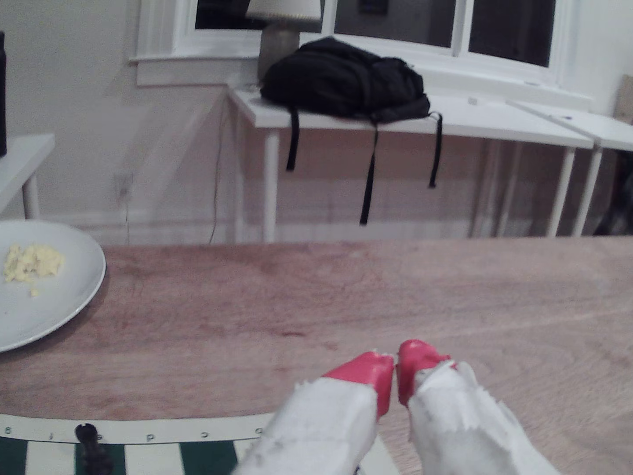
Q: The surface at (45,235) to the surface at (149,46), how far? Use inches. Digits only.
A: 46.2
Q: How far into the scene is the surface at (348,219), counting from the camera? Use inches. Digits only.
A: 75.2
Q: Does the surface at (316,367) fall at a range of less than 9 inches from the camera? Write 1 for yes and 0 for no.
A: 0
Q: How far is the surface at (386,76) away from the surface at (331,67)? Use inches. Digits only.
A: 5.0
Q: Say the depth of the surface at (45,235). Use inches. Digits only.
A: 20.7
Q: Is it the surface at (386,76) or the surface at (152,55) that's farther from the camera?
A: surface at (152,55)
